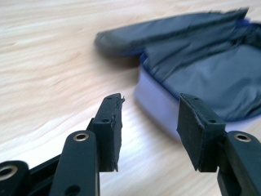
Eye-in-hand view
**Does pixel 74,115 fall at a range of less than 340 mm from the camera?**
yes

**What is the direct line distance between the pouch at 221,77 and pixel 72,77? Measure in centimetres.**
about 18.2 cm

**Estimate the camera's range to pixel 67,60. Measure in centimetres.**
about 23.4 cm

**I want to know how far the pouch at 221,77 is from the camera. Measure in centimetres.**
about 21.6 cm

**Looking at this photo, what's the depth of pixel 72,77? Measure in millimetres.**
about 213 mm

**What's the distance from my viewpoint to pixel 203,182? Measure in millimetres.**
about 143 mm

